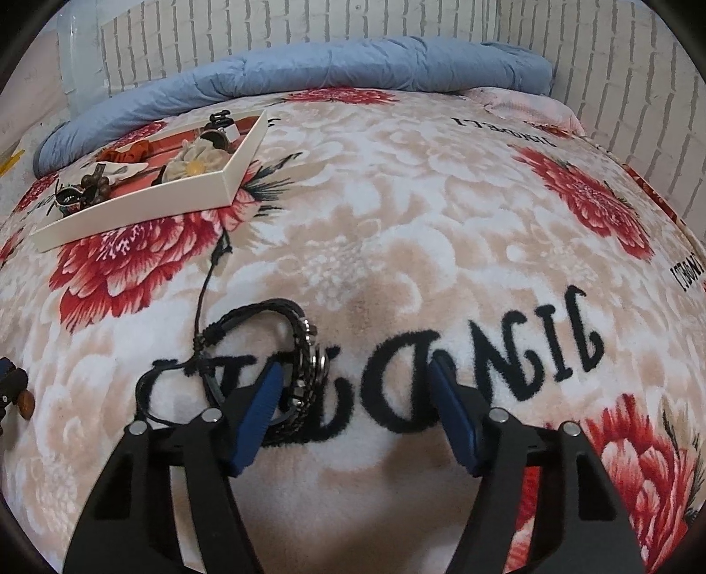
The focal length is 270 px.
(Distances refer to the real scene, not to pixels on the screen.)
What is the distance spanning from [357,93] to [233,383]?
2.209 feet

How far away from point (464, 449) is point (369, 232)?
0.477 feet

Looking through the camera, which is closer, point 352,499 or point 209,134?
point 352,499

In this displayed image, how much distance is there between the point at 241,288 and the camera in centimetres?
15.3

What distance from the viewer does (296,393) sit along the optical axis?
0.104m

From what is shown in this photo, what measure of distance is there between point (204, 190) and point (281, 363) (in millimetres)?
161

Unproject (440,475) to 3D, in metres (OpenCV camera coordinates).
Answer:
(0.035, 0.075, 0.087)

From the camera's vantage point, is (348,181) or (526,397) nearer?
(526,397)

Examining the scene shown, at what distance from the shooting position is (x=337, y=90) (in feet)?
1.907

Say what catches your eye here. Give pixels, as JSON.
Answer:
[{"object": "white brick wall", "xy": [618, 66]}]

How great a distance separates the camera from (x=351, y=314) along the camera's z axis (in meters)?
0.139

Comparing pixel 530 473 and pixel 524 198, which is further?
pixel 524 198

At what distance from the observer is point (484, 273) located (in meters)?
0.156

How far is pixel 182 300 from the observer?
0.146 metres

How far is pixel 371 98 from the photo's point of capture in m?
0.487

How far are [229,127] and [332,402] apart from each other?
0.322 meters

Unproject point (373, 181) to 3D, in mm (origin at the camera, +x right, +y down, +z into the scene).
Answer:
(18, -95, 226)

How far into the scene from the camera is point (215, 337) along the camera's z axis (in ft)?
0.403
